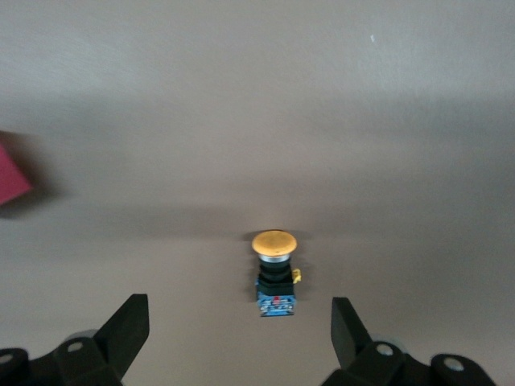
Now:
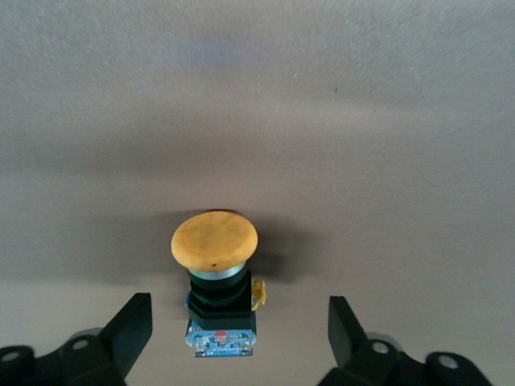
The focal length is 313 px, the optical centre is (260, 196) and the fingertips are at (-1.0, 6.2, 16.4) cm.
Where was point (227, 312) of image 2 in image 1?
[281, 283]
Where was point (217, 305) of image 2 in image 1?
[275, 280]
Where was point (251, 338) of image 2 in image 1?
[293, 302]
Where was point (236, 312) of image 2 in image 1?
[285, 283]
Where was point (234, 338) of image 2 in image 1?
[283, 302]
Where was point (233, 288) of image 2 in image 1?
[283, 269]
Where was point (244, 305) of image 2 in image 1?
[289, 280]
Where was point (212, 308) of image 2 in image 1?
[272, 281]
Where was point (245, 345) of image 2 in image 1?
[289, 307]
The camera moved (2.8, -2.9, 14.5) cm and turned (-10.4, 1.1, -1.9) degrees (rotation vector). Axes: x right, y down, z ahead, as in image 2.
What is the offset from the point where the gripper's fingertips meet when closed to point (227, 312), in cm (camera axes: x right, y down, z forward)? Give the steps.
In image 1: (281, 283)
Lens distortion: small
Corrected for the turn = (281, 283) rotated by (10.4, -1.1, 1.9) degrees = (272, 225)
Disparity in y = 225 - 312 = -87 px
Pixels from centre = 225 - 196 = 29 px
Depth = (focal length × move down - pixels from centre × move ahead) / disparity = (313 × (-2.9) - 29 × 14.5) / (-87) = (-907.7 - 420.5) / (-87) = -1328.2 / (-87) = 15.3 cm
Right of the camera = (x - centre x) × depth / focal length = (227 - 260) × 15.3 / 313 = -1.6 cm
Down from the camera = (y - centre y) × depth / focal length = (312 - 196) × 15.3 / 313 = 5.7 cm
Offset = (right, down, depth) - fingertips = (-1.6, 5.7, 15.3) - (-1.0, 6.2, 16.4) = (-0.6, -0.5, -1.1) cm
Would closing now pinch that exact spot? yes
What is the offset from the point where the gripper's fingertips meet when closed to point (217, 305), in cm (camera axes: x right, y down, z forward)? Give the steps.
In image 1: (275, 280)
Lens distortion: small
Corrected for the turn = (275, 280) rotated by (10.4, -1.1, 1.9) degrees = (267, 222)
Disparity in y = 222 - 305 = -83 px
Pixels from centre = 222 - 196 = 26 px
Depth = (focal length × move down - pixels from centre × move ahead) / disparity = (313 × (-2.9) - 26 × 14.5) / (-83) = (-907.7 - 377) / (-83) = -1284.7 / (-83) = 15.5 cm
Right of the camera = (x - centre x) × depth / focal length = (217 - 260) × 15.5 / 313 = -2.1 cm
Down from the camera = (y - centre y) × depth / focal length = (305 - 196) × 15.5 / 313 = 5.4 cm
Offset = (right, down, depth) - fingertips = (-2.1, 5.4, 15.5) - (-1.0, 6.2, 16.4) = (-1.1, -0.8, -0.9) cm
Would closing now pinch that exact spot? yes
